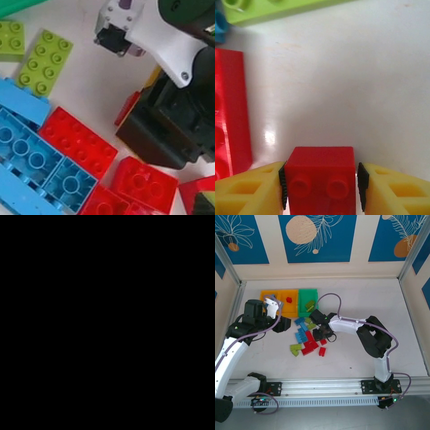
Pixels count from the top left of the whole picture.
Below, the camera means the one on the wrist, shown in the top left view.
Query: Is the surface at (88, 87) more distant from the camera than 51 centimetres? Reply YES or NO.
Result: NO
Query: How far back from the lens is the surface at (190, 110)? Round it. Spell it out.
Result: twenty-eight centimetres
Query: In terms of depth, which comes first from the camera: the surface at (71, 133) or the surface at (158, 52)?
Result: the surface at (158, 52)
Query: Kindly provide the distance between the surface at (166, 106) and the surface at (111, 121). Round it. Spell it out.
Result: eleven centimetres
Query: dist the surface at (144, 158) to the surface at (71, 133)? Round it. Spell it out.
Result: six centimetres
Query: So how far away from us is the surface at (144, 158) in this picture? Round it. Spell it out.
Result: thirty-three centimetres
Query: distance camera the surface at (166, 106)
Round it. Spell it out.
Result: twenty-seven centimetres
